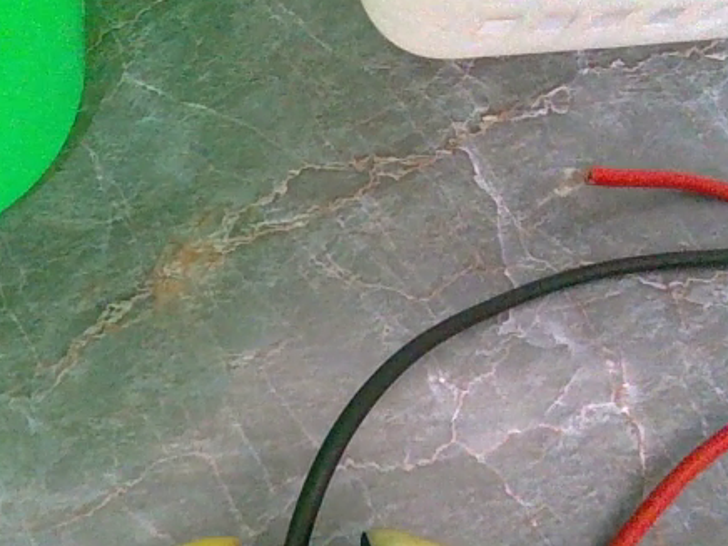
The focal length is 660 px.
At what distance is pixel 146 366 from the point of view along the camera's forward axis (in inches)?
4.53

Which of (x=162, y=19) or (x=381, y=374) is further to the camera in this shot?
(x=162, y=19)

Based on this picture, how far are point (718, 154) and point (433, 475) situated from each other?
0.090 meters

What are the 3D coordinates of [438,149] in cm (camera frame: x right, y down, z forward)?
(1.5, -2.5, 13.8)

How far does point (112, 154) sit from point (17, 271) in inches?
1.17

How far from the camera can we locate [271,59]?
0.141 m

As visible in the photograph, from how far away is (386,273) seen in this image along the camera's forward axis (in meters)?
0.127

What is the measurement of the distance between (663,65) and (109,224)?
0.121 meters

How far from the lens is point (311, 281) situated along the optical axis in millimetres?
125

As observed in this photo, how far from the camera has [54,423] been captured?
0.359 feet

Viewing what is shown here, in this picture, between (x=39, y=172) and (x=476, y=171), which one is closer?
(x=39, y=172)

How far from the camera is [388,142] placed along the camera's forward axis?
0.137 m

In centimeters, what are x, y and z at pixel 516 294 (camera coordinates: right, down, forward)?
(2.8, 0.4, 12.7)

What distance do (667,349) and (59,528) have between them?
0.115 metres

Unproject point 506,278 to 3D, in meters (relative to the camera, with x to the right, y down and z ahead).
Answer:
(0.027, 0.001, 0.130)

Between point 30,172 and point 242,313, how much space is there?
46 millimetres

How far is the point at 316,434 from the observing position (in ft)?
0.377

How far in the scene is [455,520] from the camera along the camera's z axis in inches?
4.45

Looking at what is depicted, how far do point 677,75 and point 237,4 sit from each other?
0.313 feet

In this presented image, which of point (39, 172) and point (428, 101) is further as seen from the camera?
point (428, 101)

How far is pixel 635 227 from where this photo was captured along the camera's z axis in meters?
0.137
